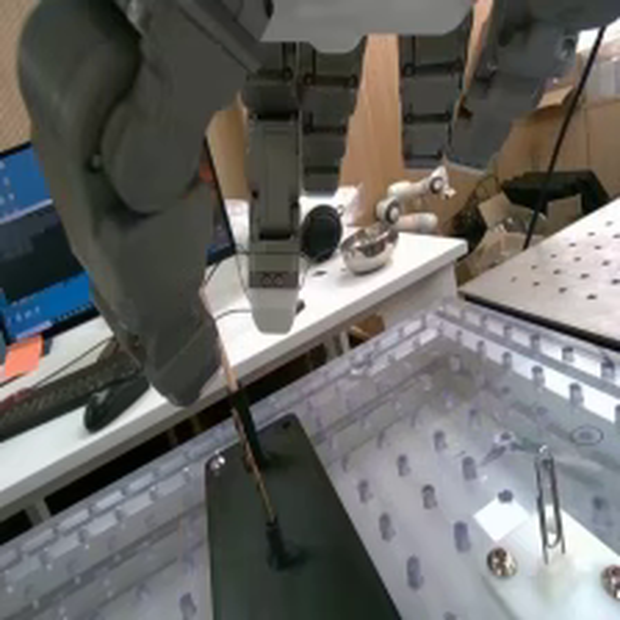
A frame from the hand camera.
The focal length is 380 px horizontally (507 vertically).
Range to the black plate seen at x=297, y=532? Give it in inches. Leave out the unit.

7.3

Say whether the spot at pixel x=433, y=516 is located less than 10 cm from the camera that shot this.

nope

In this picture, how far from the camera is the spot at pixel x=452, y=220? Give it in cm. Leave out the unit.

297.9

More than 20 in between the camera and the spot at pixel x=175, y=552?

nope

